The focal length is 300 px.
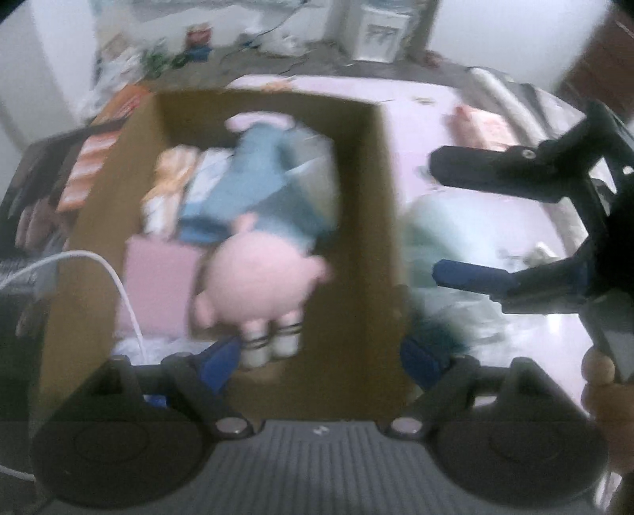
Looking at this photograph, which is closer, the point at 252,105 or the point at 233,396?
the point at 233,396

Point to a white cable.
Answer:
[120,288]

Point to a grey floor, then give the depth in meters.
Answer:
[246, 52], 1.262 meters

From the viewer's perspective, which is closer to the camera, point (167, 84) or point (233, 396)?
point (233, 396)

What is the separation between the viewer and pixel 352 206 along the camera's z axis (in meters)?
0.36

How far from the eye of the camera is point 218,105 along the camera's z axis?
0.30m

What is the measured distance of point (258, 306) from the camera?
0.828 ft

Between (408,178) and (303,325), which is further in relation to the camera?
(408,178)

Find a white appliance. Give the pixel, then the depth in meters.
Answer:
(380,31), 1.185 meters

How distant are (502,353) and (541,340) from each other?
168mm

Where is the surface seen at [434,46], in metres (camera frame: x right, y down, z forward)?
(0.767, -1.514, 1.457)

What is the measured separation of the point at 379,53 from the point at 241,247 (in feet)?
5.54

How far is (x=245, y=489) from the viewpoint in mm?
41

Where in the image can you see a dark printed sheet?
[43,185]

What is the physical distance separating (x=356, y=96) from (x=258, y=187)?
0.32m

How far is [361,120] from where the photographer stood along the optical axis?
319mm

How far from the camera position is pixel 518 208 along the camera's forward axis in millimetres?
431

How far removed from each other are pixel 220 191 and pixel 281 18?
1567mm

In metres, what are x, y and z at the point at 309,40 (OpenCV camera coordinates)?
(-0.066, -1.375, 1.368)

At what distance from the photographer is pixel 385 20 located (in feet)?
3.65

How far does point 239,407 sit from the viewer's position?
25.7 cm
